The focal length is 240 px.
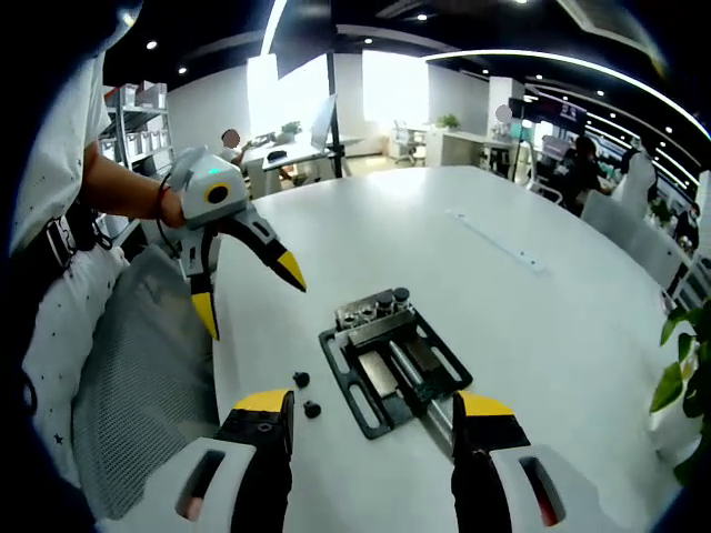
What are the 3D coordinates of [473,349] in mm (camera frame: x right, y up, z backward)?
(139, -87, -272)

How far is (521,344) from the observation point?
266mm

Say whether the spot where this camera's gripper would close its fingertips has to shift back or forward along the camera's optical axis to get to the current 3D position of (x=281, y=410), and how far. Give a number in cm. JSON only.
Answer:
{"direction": "back", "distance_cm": 4.4}

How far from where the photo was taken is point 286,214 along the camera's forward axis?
604 mm

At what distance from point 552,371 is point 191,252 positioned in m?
0.460

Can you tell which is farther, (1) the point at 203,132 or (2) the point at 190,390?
(1) the point at 203,132

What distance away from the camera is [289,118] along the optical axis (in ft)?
10.408

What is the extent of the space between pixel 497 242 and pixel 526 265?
0.295 feet

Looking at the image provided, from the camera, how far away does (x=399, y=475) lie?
16.8 cm

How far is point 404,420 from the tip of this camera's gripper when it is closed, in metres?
0.111

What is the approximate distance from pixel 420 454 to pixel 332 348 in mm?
166

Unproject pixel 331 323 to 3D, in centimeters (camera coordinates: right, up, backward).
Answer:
(-4.6, -5.8, -32.0)

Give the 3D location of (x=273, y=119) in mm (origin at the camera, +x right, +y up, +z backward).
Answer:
(-1552, 2749, -3102)

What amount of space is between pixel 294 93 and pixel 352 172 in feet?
6.043

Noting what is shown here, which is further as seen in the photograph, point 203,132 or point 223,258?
point 203,132

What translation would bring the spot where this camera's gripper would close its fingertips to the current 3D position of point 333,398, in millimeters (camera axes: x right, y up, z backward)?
(-39, -68, -112)

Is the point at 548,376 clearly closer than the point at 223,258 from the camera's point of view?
Yes

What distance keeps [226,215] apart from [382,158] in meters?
4.498

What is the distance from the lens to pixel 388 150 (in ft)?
13.360

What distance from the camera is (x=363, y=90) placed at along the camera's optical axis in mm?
3240

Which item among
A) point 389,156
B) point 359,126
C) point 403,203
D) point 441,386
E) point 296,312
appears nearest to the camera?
point 441,386

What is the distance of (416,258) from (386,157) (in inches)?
175.18

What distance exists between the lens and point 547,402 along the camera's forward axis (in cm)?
19.6

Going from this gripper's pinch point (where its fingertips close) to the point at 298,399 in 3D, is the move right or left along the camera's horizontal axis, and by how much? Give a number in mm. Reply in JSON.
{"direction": "left", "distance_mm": 80}

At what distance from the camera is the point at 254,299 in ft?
1.185

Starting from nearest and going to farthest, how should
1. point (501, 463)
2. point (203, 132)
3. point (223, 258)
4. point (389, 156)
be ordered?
point (501, 463) < point (223, 258) < point (203, 132) < point (389, 156)

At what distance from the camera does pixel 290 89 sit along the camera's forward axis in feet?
9.316
